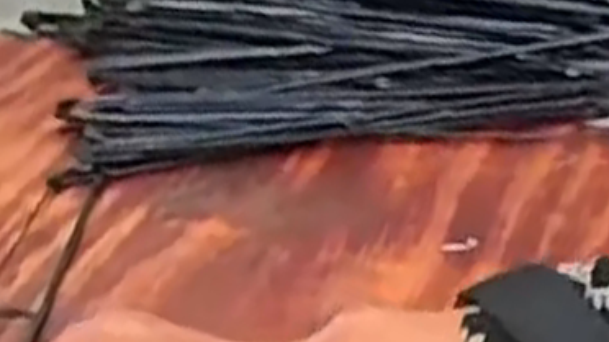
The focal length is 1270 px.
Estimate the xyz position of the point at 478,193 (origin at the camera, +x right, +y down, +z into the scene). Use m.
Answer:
(0.078, 0.011, 0.578)

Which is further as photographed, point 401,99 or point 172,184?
point 401,99

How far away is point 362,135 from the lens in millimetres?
630

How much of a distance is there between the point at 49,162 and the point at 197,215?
8.4 cm

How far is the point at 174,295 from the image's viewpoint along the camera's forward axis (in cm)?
53.0

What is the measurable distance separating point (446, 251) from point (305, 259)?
6.0 cm

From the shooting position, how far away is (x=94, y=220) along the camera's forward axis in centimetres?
57.0

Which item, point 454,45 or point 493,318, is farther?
point 454,45

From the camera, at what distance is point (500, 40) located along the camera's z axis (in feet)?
2.259

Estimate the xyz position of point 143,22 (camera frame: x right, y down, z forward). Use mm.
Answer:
(-90, -83, 710)

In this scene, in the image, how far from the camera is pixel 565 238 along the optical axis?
22.24 inches

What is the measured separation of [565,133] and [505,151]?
37mm

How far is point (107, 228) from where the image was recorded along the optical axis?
56.4cm

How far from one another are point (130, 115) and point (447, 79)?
0.542 ft

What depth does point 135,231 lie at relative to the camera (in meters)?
0.561

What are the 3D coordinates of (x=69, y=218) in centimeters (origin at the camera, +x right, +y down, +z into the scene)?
(-10.7, 2.1, 57.0)

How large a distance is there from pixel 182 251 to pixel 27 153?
12.0 centimetres

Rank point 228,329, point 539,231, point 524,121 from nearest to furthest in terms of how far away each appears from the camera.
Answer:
point 228,329
point 539,231
point 524,121

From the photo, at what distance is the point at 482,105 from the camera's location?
0.647m

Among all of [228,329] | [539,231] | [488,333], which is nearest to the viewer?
[488,333]

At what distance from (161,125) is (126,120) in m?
0.018

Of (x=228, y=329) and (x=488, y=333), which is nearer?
(x=488, y=333)

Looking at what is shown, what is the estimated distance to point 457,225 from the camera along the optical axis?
0.555 m
